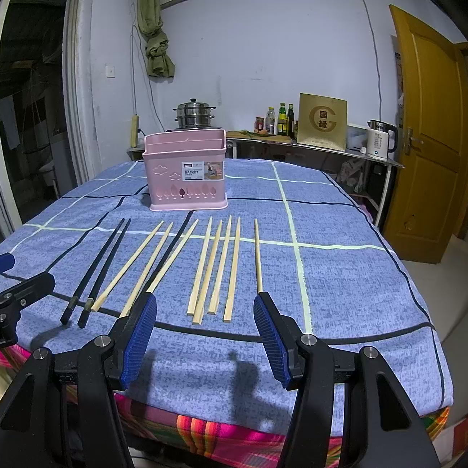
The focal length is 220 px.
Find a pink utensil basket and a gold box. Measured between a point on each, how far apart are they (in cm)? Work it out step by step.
Pink utensil basket: at (183, 163), depth ≈ 35.9 cm
Gold box: at (322, 114), depth ≈ 94.8 cm
Offset across the image ≈ 89.4 cm
Depth offset = 94.8 − 35.9 = 58.9 cm
Distance = √(offset across the image² + depth offset²) = √(89.4² + 58.9²) = 107.1 cm
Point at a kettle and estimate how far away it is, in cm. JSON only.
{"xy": [377, 138], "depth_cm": 87.6}
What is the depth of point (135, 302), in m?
0.211
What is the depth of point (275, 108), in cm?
138.3
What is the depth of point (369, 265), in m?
0.231
